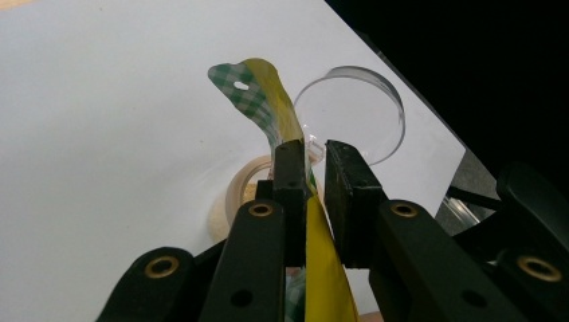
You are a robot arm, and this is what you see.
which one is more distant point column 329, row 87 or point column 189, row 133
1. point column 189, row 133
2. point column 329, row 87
1
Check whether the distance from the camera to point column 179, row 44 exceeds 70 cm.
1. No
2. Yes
1
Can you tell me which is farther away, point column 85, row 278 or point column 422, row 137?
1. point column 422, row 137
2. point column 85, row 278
1
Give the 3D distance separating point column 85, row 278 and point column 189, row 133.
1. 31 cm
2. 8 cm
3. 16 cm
3
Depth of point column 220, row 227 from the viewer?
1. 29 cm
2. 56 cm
1
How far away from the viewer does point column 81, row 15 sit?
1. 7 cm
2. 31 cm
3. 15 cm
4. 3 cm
2
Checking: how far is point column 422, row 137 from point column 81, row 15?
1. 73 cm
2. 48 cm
2
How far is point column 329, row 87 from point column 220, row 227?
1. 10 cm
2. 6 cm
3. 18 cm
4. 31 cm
3
